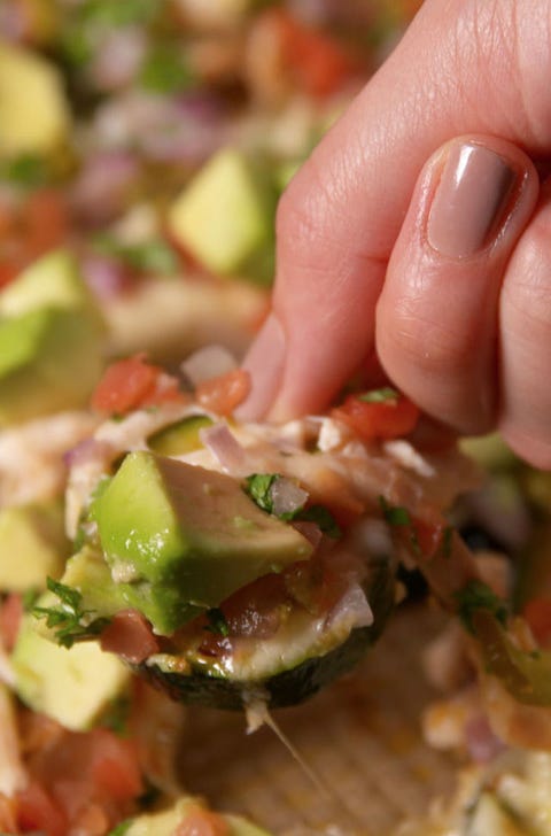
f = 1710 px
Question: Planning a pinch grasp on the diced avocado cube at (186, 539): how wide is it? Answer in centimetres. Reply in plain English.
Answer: The diced avocado cube at (186, 539) measures 2.2 cm across.

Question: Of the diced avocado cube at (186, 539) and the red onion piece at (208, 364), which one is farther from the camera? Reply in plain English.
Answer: Of the red onion piece at (208, 364) and the diced avocado cube at (186, 539), the camera is farther from the red onion piece.

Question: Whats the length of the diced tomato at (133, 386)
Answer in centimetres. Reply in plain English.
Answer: The estimated length of the diced tomato at (133, 386) is 1.1 cm.

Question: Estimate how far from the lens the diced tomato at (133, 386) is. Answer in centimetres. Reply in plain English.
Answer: The camera is separated from the diced tomato at (133, 386) by 21.1 cm.

